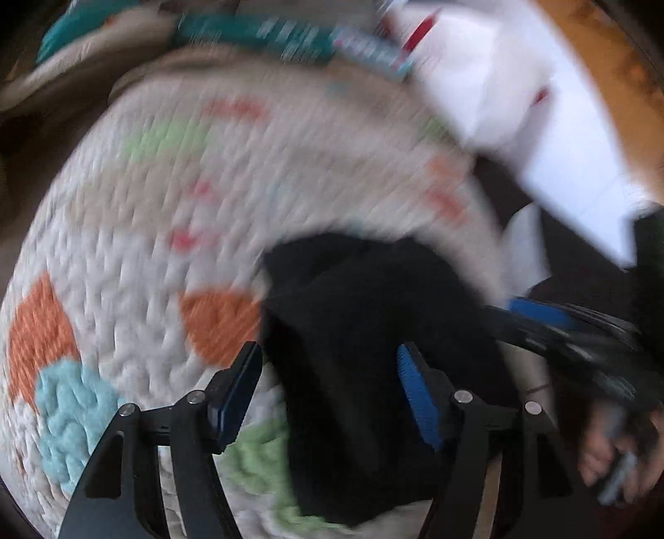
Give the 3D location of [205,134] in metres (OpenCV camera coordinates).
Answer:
(-0.130, -0.152, 0.215)

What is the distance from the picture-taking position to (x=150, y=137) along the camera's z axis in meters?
0.183

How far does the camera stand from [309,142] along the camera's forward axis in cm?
28.2

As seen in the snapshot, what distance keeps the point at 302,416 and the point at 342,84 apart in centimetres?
56.4

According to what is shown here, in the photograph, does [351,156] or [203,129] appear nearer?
[203,129]

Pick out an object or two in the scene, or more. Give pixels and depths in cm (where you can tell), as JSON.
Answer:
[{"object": "black pants", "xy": [365, 332]}, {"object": "quilted white blanket", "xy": [145, 232], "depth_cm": 14.3}]

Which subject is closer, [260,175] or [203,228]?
[203,228]

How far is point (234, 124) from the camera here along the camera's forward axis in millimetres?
241

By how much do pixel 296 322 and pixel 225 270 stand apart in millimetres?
62

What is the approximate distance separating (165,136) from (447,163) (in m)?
0.491

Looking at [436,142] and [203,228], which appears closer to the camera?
[203,228]

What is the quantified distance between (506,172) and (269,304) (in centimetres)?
58.1

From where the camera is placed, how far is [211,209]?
7.03 inches

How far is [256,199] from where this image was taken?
207mm

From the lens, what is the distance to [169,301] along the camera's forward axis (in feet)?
0.437

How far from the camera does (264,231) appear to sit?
0.195 meters

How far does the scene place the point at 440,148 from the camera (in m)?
0.494

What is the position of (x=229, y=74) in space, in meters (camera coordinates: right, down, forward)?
(-0.175, -0.358, 0.317)
